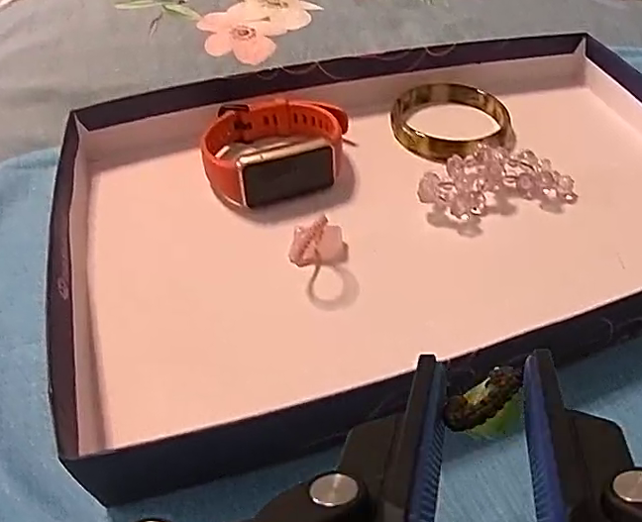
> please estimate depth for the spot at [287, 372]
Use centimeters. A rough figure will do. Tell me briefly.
Its depth is about 21cm.
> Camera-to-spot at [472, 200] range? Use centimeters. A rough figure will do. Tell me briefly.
The depth is 26cm.
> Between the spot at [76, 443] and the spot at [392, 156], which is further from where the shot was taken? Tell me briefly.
The spot at [392, 156] is the more distant one.
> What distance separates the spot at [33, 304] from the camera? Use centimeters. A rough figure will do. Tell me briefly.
Close to 23cm.
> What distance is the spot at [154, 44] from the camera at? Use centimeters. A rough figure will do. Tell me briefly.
Approximately 48cm.
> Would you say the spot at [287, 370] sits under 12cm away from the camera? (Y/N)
N
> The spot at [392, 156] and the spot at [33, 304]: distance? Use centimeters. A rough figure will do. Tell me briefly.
I'd say 18cm.
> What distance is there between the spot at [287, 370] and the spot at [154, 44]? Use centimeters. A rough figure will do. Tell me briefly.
roughly 38cm
